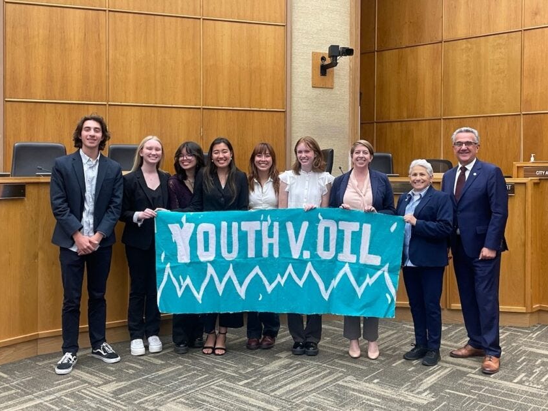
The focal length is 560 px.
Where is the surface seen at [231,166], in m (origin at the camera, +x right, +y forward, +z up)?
(-0.26, 3.44, 0.24)

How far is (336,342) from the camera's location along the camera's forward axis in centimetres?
374

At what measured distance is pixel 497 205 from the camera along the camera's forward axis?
10.1 ft

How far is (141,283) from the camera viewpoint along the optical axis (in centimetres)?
350

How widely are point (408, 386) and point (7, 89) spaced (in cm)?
468

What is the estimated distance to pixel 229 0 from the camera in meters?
6.20

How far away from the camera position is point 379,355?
11.3ft

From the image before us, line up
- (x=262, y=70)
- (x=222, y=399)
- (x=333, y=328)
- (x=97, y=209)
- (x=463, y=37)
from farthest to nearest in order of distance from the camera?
(x=463, y=37), (x=262, y=70), (x=333, y=328), (x=97, y=209), (x=222, y=399)

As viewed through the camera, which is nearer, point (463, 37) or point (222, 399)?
point (222, 399)

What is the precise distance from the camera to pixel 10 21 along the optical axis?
18.0 feet

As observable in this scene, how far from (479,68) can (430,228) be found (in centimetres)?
514

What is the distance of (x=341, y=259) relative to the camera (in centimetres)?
340

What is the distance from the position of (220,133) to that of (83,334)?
10.3ft

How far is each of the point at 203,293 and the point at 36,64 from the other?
3.47m

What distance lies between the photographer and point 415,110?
8.27 m

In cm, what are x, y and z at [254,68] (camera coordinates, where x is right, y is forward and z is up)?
(-21, 627, 153)

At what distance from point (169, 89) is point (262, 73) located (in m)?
1.04

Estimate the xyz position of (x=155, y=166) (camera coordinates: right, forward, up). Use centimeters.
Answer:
(-73, 352, 25)

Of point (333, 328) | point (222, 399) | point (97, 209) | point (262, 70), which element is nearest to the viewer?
point (222, 399)

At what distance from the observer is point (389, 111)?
8631 mm

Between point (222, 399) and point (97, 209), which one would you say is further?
point (97, 209)

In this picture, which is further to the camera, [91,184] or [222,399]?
[91,184]

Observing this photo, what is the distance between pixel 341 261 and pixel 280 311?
0.49 m
